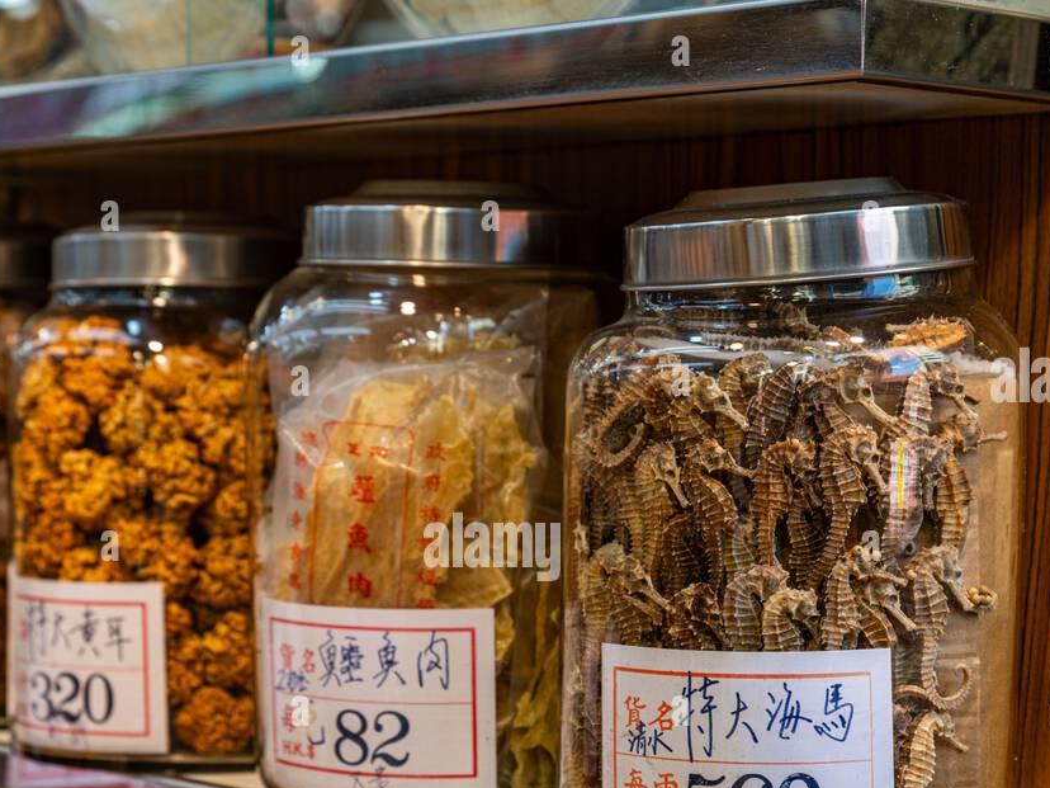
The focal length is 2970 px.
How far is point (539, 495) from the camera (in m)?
1.309
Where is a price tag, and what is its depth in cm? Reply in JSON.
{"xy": [746, 759], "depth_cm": 115.0}
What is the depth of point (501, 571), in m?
1.295
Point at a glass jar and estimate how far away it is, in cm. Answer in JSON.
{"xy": [793, 550], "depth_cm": 114.7}
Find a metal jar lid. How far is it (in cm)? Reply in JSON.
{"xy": [795, 236], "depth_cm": 116.8}
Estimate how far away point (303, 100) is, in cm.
132.1
